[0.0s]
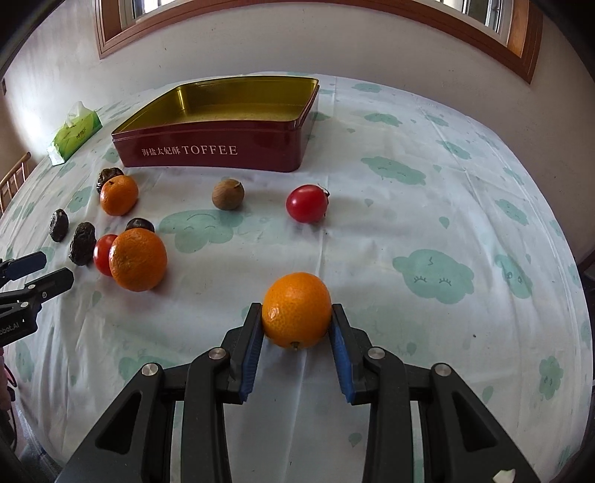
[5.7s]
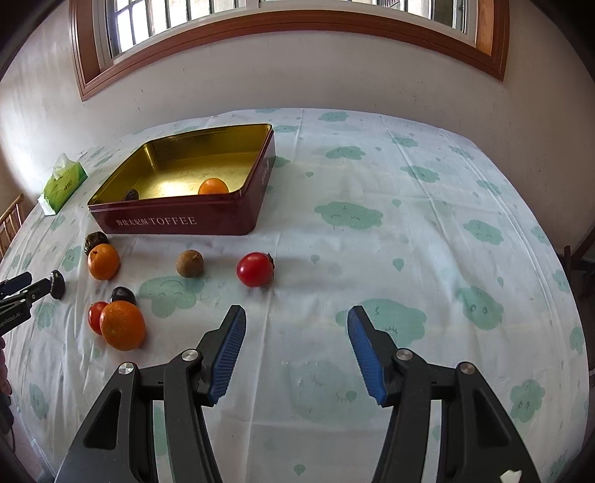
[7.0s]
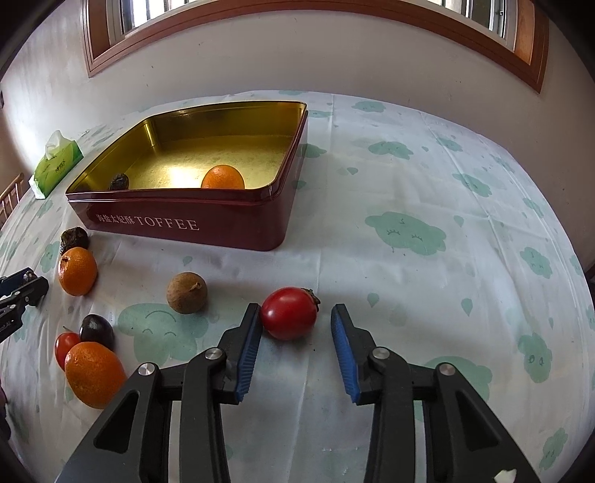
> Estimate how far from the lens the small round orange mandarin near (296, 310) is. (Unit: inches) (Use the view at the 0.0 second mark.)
approximately 4 in
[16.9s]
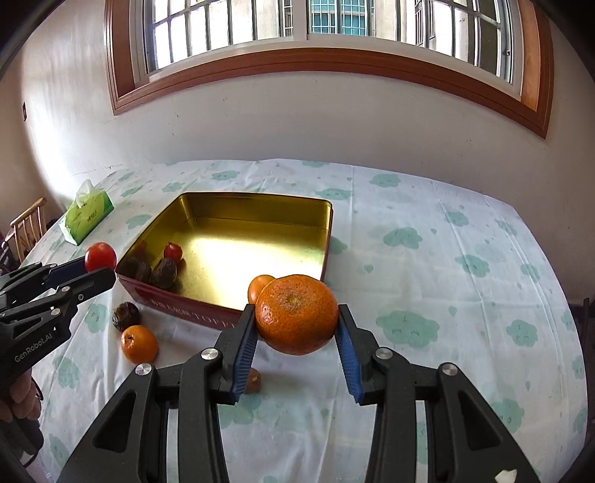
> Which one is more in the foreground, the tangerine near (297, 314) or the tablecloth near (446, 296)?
the tangerine
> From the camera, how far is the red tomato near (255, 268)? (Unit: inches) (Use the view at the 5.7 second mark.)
approximately 7 in
